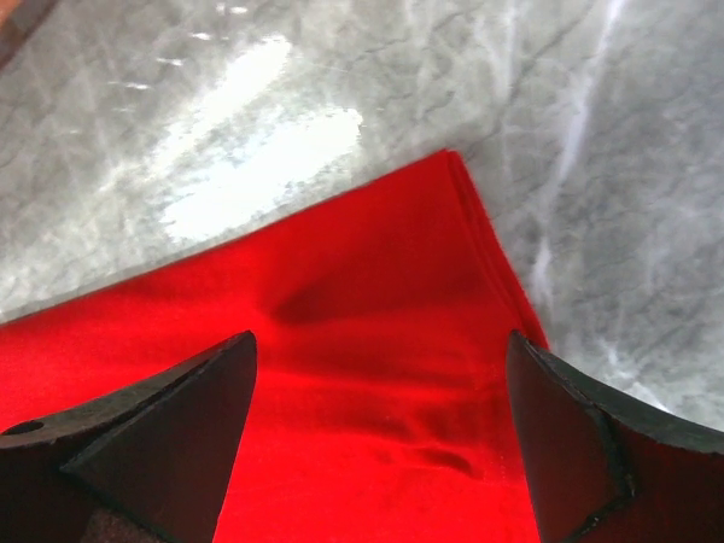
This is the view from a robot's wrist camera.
<question>how far forward must the claw go to be level with the red cloth near (381, 301)
Report lengths in inches.</question>
<answer>0.5</answer>
